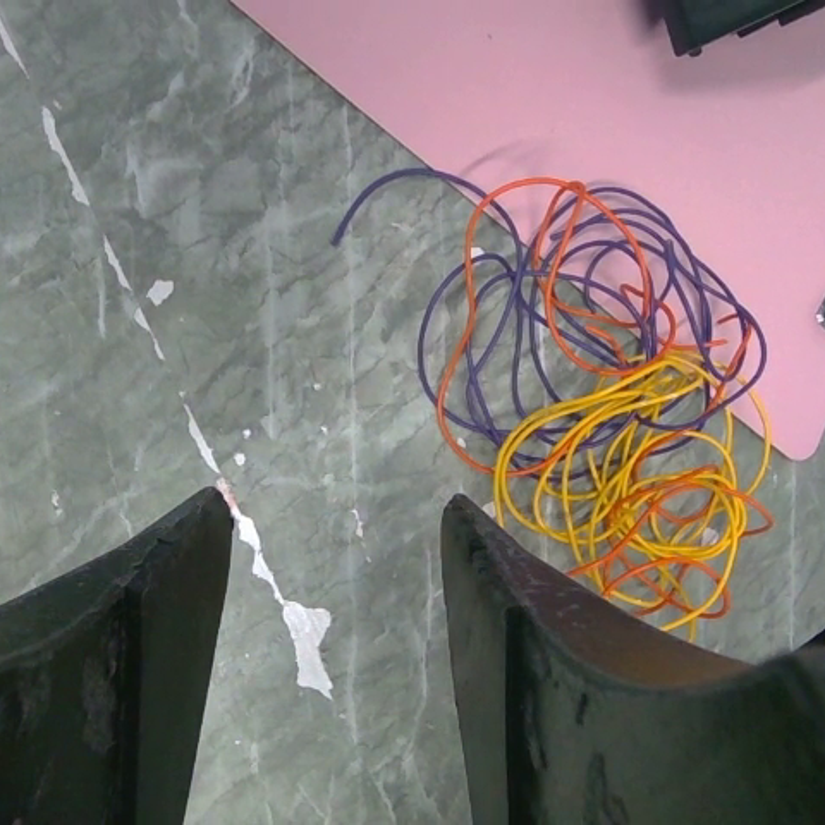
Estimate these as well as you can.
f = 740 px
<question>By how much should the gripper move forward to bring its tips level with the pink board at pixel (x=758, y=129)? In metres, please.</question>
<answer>0.209</answer>
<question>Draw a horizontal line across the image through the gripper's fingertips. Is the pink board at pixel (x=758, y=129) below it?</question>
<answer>no</answer>
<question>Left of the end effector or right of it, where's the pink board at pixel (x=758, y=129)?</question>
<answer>right</answer>
